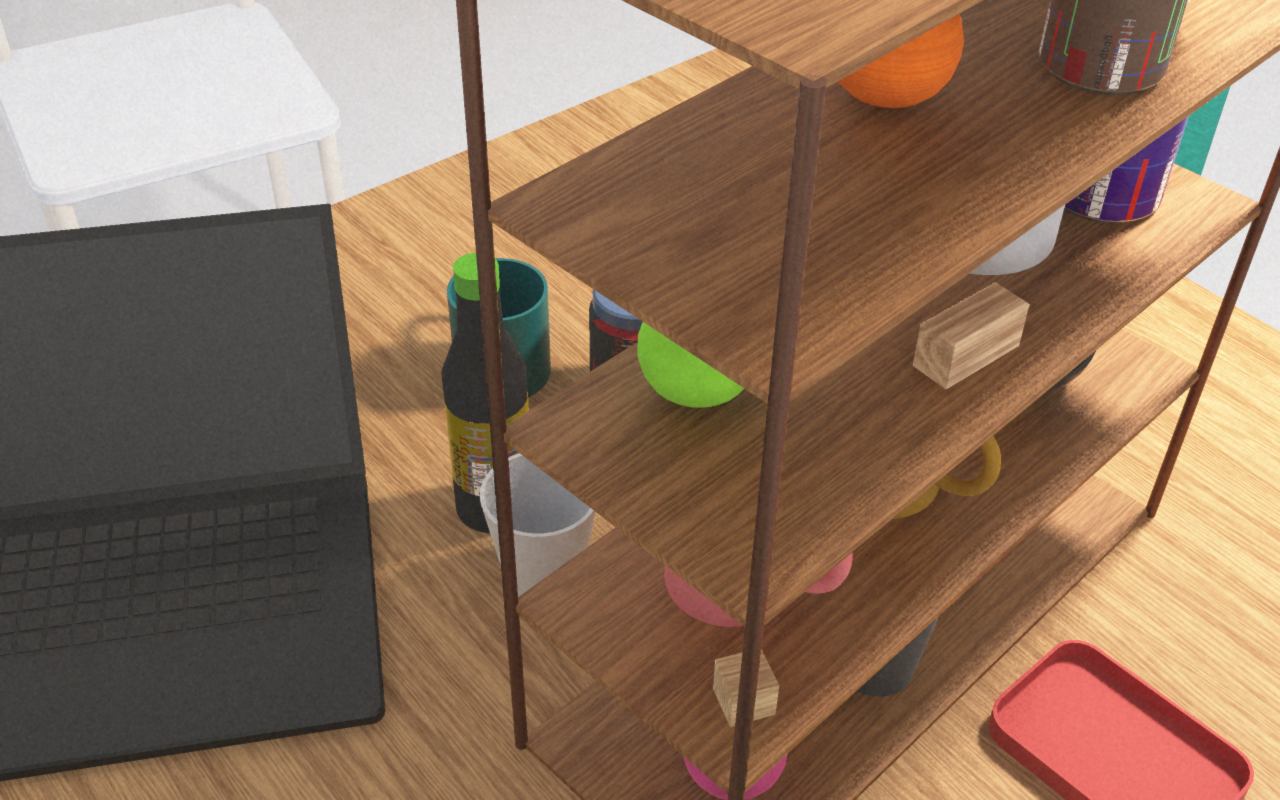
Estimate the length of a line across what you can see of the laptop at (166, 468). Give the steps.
Physical size ≈ 38.9 cm
Edges: (142, 222), (195, 750)
Size in the image = √((195 − 142)² + (750 − 222)²) = 531 px
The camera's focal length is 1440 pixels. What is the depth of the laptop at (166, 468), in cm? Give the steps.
Distance = focal length × physical size ÷ size in the image = 1440 × 38.9 ÷ 531 = 105.5 cm
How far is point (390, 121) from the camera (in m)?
2.933
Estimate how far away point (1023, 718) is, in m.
0.969
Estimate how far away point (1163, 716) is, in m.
0.971
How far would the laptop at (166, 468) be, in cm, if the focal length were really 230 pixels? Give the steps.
Distance = focal length × physical size ÷ size in the image = 230 × 38.9 ÷ 531 = 16.8 cm
